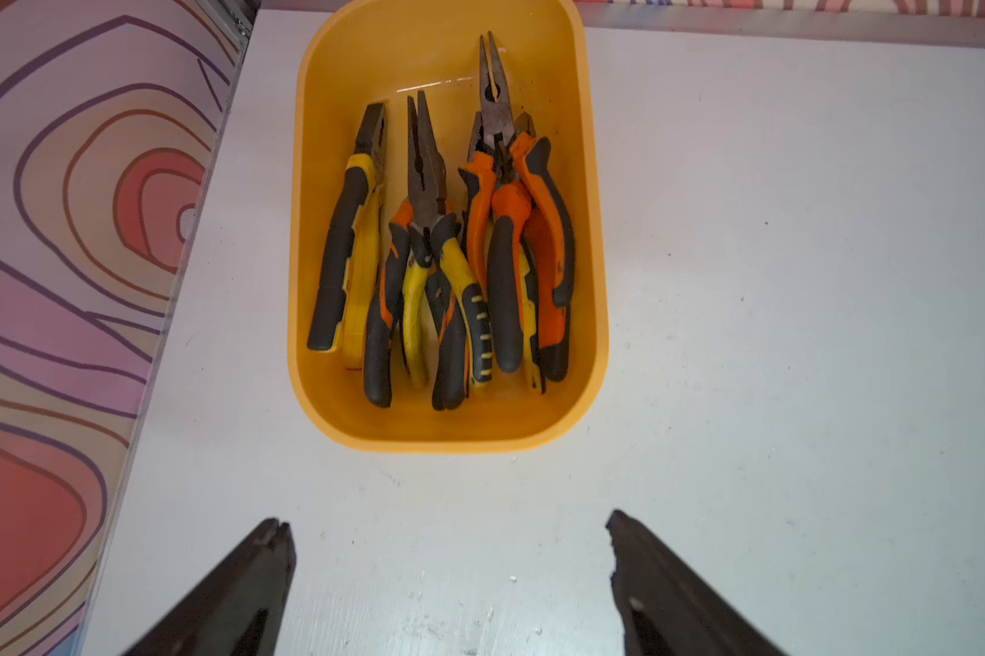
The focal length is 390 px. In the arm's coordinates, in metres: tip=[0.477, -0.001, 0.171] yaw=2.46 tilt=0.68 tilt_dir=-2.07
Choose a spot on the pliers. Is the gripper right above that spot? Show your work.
Pliers: at (508, 179)
Spot straight below the gripper: (481, 456)
Gap right in the image ~ 0.022 m
Gap up in the image ~ 0.153 m
Image right, in the arm's axes = (cos(yaw), sin(yaw)) = (cos(2.46), sin(2.46)) = (-0.777, 0.630)
Image up, in the arm's axes = (-sin(yaw), cos(yaw)) = (-0.630, -0.777)
Move = gap right * image right + gap up * image up = 0.022 * (-0.777, 0.630) + 0.153 * (-0.630, -0.777) = (-0.113, -0.105) m
Goal = tip + move = (0.477, -0.001) + (-0.113, -0.105) = (0.364, -0.106) m
Length of the move = sqrt((-0.113)**2 + (-0.105)**2) = 0.154 m
Lined up (within 0.02 m)? 0.154 >= 0.02, so no
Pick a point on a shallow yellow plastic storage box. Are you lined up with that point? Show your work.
Shallow yellow plastic storage box: at (395, 43)
Spot straight below the gripper: (481, 456)
Gap right in the image ~ -0.049 m
Gap up in the image ~ 0.250 m
Image right, in the arm's axes = (cos(yaw), sin(yaw)) = (cos(2.46), sin(2.46)) = (-0.777, 0.630)
Image up, in the arm's axes = (-sin(yaw), cos(yaw)) = (-0.630, -0.777)
Move = gap right * image right + gap up * image up = -0.049 * (-0.777, 0.630) + 0.250 * (-0.630, -0.777) = (-0.119, -0.225) m
Goal = tip + move = (0.477, -0.001) + (-0.119, -0.225) = (0.358, -0.226) m
Length of the move = sqrt((-0.119)**2 + (-0.225)**2) = 0.255 m
Lined up (within 0.02 m)? 0.255 >= 0.02, so no
